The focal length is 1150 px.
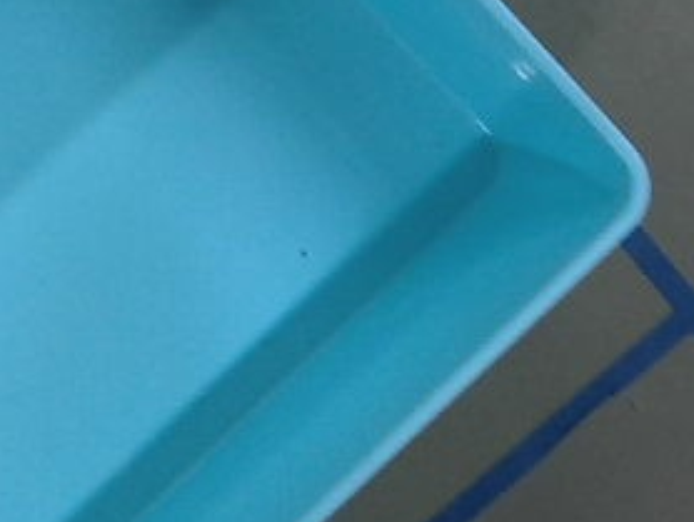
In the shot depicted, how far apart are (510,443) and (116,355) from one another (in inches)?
5.70

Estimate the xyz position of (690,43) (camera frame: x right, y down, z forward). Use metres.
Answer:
(0.122, -0.078, 0.415)

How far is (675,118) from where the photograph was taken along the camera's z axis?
41.8 centimetres

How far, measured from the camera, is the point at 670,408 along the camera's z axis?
434 millimetres

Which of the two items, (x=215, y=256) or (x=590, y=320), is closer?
(x=215, y=256)

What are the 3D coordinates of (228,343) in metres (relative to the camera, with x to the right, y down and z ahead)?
(-0.041, 0.028, 0.403)

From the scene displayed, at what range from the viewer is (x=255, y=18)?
0.390 m

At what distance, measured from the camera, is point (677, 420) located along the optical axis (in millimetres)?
435

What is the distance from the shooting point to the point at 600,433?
43.2 cm

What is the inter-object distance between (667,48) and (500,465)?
0.527 ft

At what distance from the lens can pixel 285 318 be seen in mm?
404

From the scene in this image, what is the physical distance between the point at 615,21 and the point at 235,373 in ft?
0.599

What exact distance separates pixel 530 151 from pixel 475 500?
13.0 cm

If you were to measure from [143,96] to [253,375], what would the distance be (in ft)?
0.343

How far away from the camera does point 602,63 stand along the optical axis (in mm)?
412

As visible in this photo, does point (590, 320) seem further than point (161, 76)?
Yes

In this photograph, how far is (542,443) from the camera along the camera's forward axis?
1.407 ft

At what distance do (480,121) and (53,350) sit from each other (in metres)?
0.168

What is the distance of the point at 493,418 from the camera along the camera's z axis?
1.399 ft

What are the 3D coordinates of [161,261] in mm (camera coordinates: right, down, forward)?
(-64, 0, 397)
